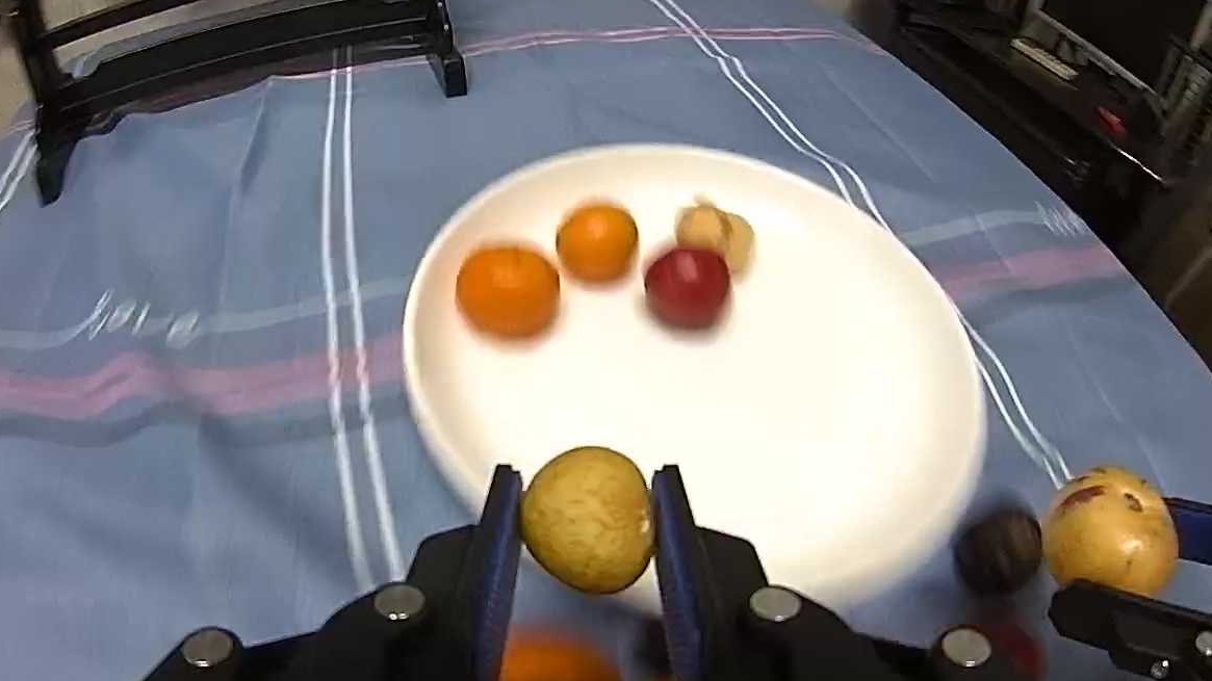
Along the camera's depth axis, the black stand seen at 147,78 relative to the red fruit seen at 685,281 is farther.
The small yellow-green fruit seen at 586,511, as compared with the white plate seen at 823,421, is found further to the left in the image.
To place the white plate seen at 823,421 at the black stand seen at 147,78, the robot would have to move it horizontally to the left in the image.
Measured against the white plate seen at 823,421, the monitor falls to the right in the image.
